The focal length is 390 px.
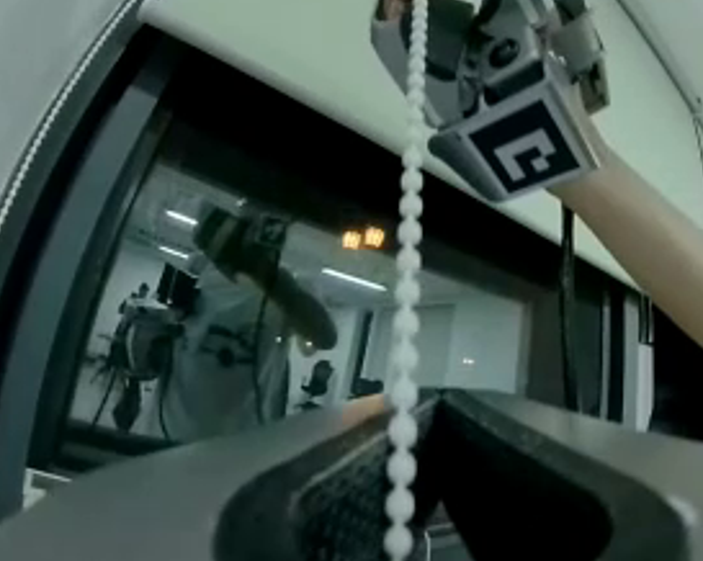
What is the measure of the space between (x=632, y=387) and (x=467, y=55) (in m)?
0.666

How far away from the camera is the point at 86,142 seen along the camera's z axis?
0.837ft

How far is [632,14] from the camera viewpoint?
0.874 metres

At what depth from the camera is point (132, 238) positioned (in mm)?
302

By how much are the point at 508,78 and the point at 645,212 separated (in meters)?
0.156

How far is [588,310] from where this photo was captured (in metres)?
0.596

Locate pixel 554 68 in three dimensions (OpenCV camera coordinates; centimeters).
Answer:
(9.3, -9.9, 14.8)

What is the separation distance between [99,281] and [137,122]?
0.121 meters

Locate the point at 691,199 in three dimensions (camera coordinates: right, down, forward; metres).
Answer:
(1.051, -0.217, 0.904)

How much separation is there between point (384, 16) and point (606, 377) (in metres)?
0.675

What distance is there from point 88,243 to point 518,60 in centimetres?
29.7

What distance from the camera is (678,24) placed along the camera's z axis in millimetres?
864

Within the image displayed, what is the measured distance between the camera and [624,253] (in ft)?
0.782

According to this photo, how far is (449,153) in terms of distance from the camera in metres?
0.188

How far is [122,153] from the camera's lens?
271 millimetres

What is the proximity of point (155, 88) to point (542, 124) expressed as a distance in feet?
0.947

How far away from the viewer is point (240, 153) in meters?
0.351

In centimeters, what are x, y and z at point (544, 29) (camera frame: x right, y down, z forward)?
(10.1, -13.6, 16.5)
